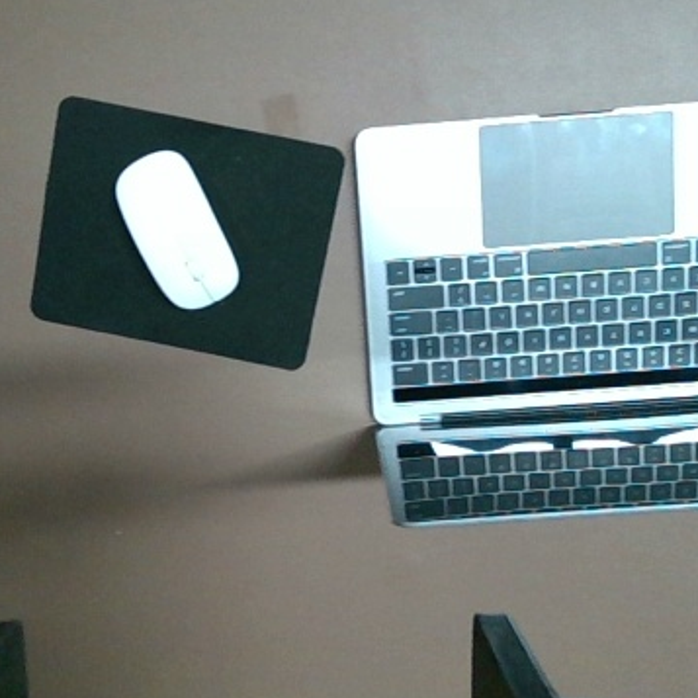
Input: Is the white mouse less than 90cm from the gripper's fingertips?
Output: Yep.
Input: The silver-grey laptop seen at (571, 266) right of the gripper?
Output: Yep.
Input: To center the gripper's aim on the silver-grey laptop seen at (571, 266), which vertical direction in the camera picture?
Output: up
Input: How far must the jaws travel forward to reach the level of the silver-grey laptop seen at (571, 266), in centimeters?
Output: 37.6
